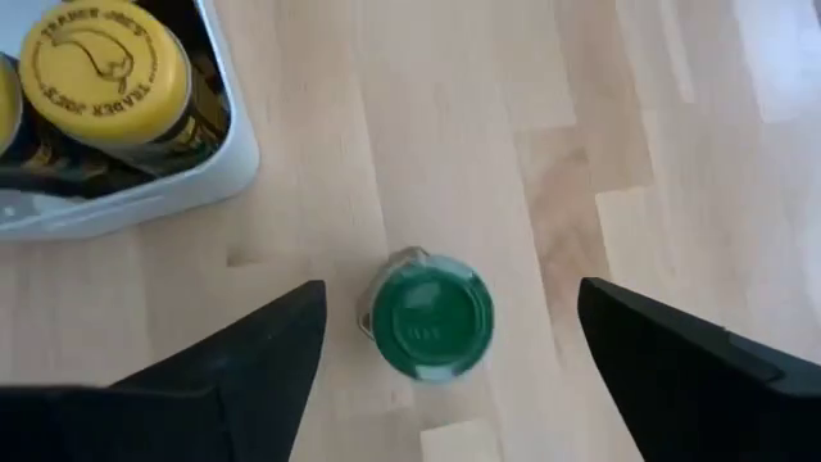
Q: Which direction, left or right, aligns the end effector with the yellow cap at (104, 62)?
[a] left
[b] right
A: a
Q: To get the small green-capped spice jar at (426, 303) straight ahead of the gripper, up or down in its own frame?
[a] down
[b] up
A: a
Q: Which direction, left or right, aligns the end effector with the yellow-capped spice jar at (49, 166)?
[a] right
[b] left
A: b
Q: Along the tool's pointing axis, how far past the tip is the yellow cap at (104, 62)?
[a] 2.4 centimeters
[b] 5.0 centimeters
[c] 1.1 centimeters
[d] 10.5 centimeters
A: b
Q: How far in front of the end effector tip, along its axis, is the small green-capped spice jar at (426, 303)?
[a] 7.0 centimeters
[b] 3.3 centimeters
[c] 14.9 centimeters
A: b
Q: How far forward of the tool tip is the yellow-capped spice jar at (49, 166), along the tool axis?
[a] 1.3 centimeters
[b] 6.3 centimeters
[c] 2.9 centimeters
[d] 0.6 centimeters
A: b
